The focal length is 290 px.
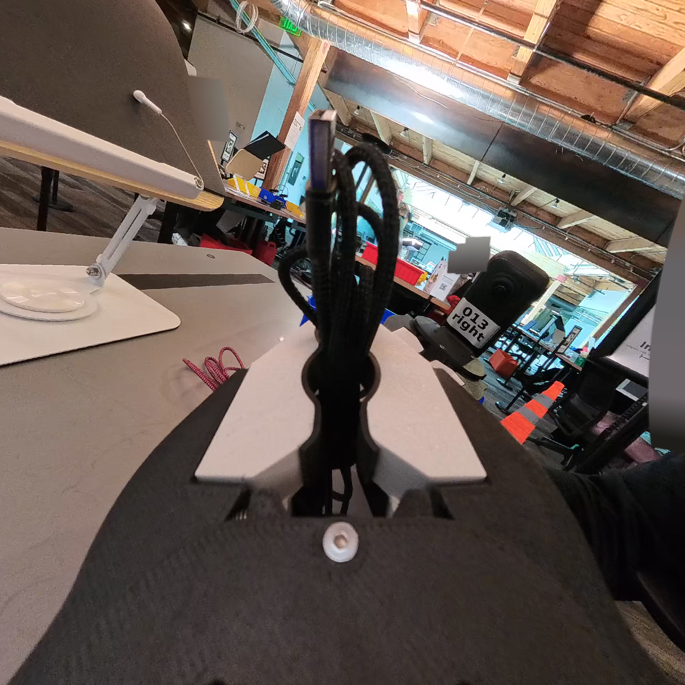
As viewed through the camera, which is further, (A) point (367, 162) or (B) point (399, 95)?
(B) point (399, 95)

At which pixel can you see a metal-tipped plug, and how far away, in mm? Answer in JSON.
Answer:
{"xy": [320, 148], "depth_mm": 61}

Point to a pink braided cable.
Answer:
(218,367)

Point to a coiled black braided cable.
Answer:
(348, 259)

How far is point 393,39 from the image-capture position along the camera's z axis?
3.216 metres

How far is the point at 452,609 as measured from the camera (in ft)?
0.137

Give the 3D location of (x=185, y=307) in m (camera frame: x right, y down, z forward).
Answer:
(-0.239, -0.054, 0.439)

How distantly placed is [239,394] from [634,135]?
459.8 cm

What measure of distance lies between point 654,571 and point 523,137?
15.117ft

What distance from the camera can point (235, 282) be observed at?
63.1 centimetres

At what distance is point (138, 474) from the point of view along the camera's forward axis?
0.064 metres

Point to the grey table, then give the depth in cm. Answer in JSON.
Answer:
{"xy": [92, 445], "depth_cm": 20.7}

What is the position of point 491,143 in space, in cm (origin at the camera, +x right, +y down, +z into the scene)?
(188.7, -251.4, 363.2)

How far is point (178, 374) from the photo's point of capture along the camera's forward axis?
0.306 m

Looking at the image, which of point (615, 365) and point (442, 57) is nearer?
point (615, 365)

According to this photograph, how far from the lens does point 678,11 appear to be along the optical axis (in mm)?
2264

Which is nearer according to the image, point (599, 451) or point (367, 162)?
point (367, 162)

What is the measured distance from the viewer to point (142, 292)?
40.8 centimetres

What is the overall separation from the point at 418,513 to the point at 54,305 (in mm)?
398

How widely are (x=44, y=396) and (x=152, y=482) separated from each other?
0.246m

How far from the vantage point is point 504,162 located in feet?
12.063
